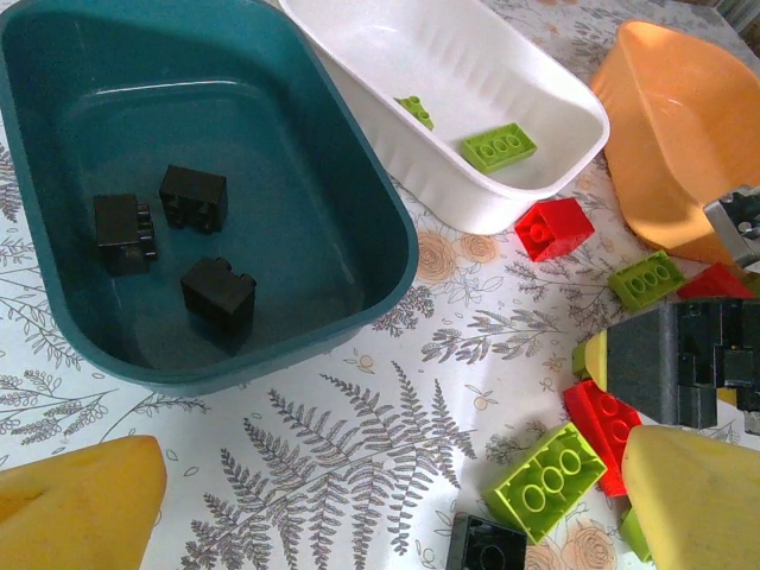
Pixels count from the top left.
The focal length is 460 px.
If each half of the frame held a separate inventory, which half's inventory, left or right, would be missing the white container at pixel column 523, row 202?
Left.
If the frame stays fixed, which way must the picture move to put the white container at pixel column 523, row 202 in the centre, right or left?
Left.
